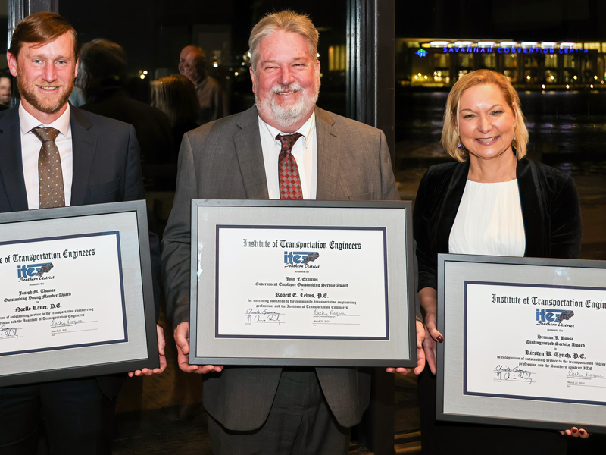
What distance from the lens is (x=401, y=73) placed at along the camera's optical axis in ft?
10.3

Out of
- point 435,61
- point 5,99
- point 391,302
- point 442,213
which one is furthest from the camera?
point 435,61

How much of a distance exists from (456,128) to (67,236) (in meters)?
1.37

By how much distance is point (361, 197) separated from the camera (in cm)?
206

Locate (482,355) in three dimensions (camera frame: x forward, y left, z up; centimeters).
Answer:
(187, -53, -38)

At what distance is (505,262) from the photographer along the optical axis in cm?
185

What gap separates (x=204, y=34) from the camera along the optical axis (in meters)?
2.88

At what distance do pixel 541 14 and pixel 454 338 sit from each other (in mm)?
2275

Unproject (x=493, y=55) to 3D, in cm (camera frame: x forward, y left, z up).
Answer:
(332, -101, 91)

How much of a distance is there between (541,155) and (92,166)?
2.50 m

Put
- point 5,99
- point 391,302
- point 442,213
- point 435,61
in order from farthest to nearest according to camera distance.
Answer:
point 435,61, point 5,99, point 442,213, point 391,302

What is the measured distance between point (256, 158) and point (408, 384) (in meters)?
2.05

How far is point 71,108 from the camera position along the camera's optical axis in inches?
80.9

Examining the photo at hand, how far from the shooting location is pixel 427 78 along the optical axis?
125 inches

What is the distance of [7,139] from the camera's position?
1936 mm

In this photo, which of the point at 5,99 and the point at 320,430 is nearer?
the point at 320,430

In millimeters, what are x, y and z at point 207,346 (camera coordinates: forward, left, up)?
(1771, 276, -341)

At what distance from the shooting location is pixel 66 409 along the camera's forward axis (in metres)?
1.92

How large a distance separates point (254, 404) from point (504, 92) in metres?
1.33

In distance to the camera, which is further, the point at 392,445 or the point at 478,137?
the point at 392,445

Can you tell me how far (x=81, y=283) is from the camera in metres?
1.77

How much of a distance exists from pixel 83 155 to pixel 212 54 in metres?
1.14
